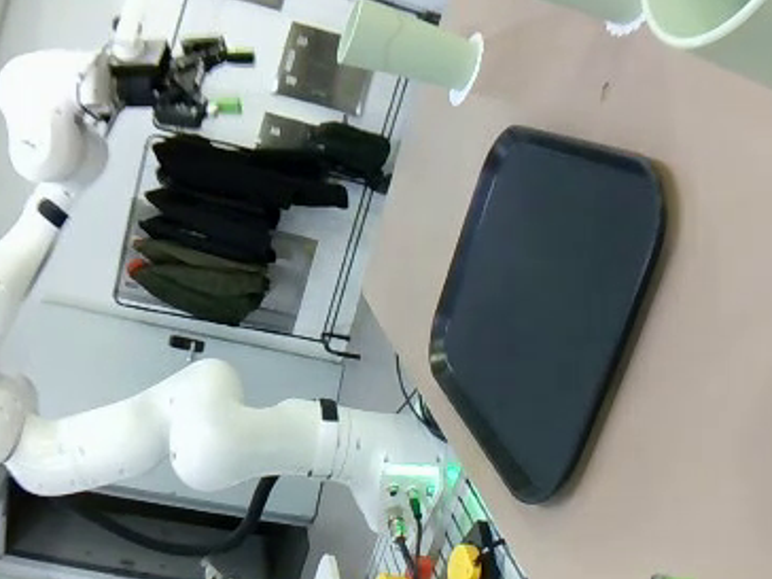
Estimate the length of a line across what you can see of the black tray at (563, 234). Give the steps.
Real span ≈ 26.5 cm
Opposite edges: (491, 459), (593, 144)
Span in pixels = √((593 - 491)² + (459 - 144)²) = 331 px
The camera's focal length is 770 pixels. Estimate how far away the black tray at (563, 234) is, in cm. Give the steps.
Depth = focal length × real span / span in pixels = 770 × 26.5 / 331 = 61.6 cm
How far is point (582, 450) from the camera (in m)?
0.520
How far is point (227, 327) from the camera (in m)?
4.402
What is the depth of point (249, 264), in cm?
410.1
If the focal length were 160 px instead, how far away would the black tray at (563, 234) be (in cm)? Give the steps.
Depth = focal length × real span / span in pixels = 160 × 26.5 / 331 = 12.8 cm
